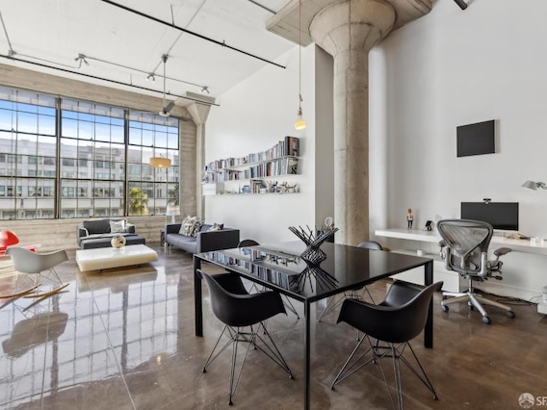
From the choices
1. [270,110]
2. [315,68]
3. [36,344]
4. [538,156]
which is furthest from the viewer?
[270,110]

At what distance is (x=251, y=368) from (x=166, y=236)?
5850mm

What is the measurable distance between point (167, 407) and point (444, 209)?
4.36 metres

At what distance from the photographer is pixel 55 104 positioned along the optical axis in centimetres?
735

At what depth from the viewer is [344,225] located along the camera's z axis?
4769mm

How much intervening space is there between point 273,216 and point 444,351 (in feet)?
14.4

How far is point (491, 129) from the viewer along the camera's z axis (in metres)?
3.90

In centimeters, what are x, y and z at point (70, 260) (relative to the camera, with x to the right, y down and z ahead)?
(-425, 116, 613)

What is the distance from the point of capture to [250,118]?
7.17 metres

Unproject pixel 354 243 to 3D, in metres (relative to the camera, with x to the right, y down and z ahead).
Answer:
(1.32, 0.62, 4.71)

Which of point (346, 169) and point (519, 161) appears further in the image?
point (346, 169)

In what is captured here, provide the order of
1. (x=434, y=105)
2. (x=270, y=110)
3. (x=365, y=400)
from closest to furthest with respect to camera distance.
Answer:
(x=365, y=400) → (x=434, y=105) → (x=270, y=110)

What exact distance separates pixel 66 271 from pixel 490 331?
6.24 metres

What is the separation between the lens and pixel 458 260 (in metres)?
3.41

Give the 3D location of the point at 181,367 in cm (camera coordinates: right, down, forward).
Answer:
(-71, 125, 225)

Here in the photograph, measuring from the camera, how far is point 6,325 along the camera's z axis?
117 inches

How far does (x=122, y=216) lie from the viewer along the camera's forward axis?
828cm

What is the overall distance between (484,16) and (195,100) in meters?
6.65

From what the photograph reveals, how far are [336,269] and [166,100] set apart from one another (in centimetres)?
840

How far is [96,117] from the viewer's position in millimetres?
7959

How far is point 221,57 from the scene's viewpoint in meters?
6.29

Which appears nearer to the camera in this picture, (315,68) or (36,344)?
(36,344)
